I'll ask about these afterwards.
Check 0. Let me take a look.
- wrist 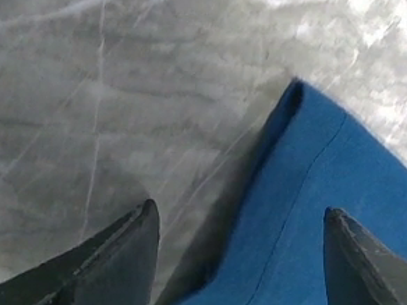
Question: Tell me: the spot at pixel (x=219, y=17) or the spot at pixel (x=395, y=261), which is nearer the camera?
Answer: The spot at pixel (x=395, y=261)

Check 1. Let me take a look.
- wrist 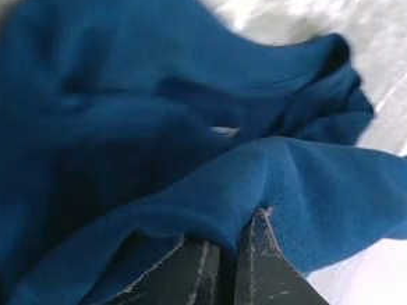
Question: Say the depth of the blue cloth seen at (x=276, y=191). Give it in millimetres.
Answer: ~160 mm

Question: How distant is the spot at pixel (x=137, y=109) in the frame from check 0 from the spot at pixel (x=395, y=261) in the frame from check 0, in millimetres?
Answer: ~71 mm

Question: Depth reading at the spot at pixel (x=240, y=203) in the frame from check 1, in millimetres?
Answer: ~134 mm

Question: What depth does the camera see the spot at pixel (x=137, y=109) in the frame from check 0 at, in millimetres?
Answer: ~137 mm

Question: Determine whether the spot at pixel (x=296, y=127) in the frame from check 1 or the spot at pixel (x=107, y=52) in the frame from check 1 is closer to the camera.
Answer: The spot at pixel (x=107, y=52) in the frame from check 1

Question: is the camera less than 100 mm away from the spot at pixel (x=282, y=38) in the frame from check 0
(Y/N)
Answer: N

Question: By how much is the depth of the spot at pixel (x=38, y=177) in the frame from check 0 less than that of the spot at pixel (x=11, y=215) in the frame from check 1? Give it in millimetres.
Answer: 27 mm

